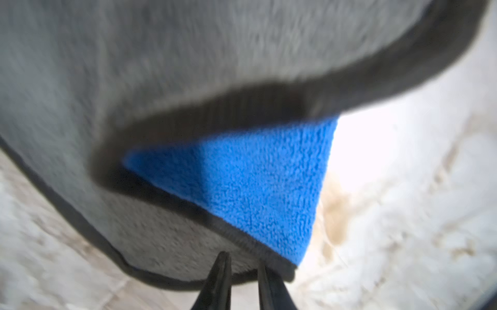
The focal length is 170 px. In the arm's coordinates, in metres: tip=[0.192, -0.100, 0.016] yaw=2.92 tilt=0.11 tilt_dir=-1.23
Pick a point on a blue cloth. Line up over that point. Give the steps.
Blue cloth: pixel (252, 176)
Spot straight below the gripper: (246, 255)
Error right in the picture: about 0.003 m
Error up in the picture: about 0.047 m
Picture right, in the arm's axes = (cos(yaw), sin(yaw)) = (cos(2.92), sin(2.92)) = (-0.976, 0.220)
Picture up, in the arm's axes = (-sin(yaw), cos(yaw)) = (-0.220, -0.976)
Move = error right * picture right + error up * picture up = 0.003 * (-0.976, 0.220) + 0.047 * (-0.220, -0.976) = (-0.013, -0.045) m
Target = tip + move = (0.192, -0.100) + (-0.013, -0.045) = (0.179, -0.145) m
Distance to move = sqrt((-0.013)^2 + (-0.045)^2) = 0.047 m
Lined up to begin with (within 0.02 m)? 0.047 >= 0.02, so no
